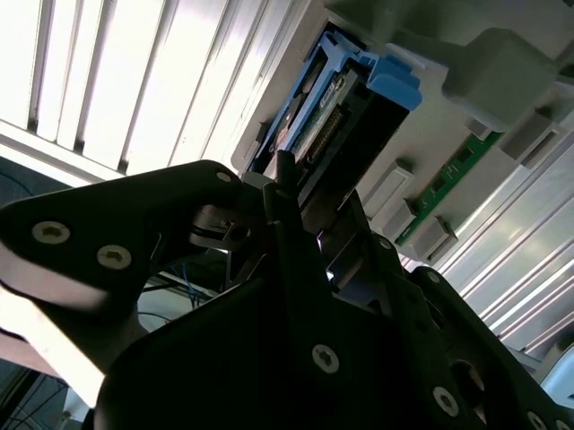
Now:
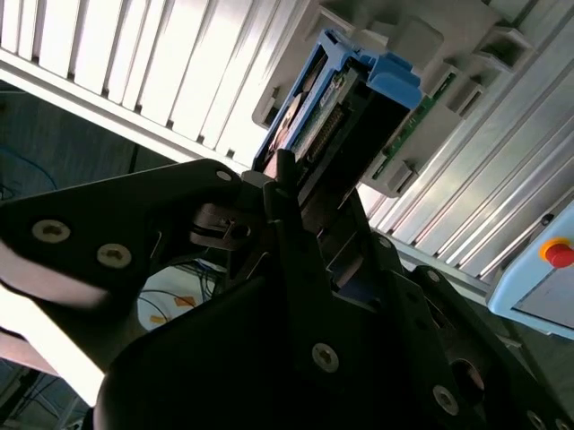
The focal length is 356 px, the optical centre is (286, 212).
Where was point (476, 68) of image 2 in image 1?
[547, 97]
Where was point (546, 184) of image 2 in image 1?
out of view
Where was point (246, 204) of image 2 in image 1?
on the gripper
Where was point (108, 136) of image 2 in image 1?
hidden
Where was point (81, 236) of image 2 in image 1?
on the gripper
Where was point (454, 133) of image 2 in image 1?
[506, 182]
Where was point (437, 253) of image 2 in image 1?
hidden
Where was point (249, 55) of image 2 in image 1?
[226, 77]
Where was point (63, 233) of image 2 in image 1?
on the gripper
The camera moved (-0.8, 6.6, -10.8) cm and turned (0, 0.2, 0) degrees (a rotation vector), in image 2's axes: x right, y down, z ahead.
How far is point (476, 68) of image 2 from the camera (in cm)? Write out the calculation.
In image 1: (547, 97)
Lens distortion: small
With the camera's turn undone = (547, 97) rotated by (0, -0.2, 0) degrees = (545, 97)
Disparity in x = 545 − 476 = 69 px
Pixels from centre = 545 − 286 = 259 px
Depth = (focal length × move right − pixels from centre × move ahead) ÷ disparity = (356 × (-0.8) − 259 × (-10.8)) ÷ 69 = (-284.8 − (-2797.2)) ÷ 69 = 2512.4 ÷ 69 = 36.4 cm
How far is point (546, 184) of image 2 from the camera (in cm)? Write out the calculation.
In image 1: out of view, so can't triangulate
Depth ≈ 43.6 cm
